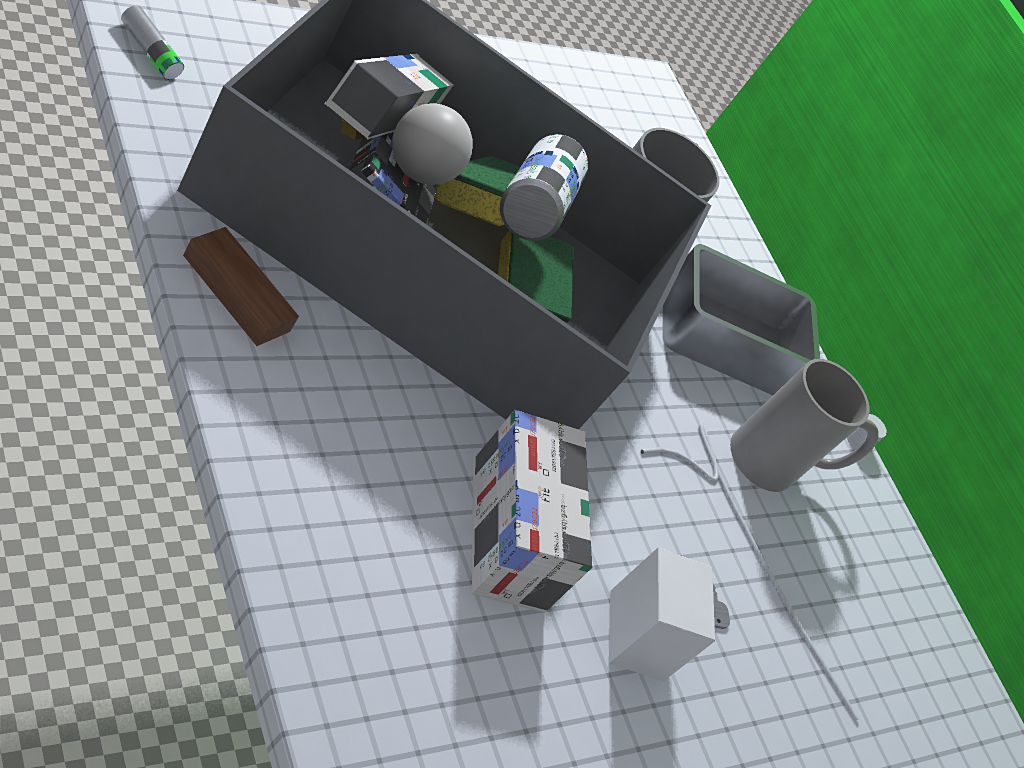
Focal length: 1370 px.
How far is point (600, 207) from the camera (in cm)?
129.4
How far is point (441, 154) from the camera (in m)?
1.113
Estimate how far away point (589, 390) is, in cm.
109.2
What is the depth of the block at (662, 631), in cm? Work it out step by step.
Physical size ≈ 10.4 cm
Edge pixels: (662, 549), (662, 680)
Size in the image = 680 − 549 = 131 px
Depth = focal length × physical size / size in the image = 1370 × 10.4 / 131 = 108.8 cm
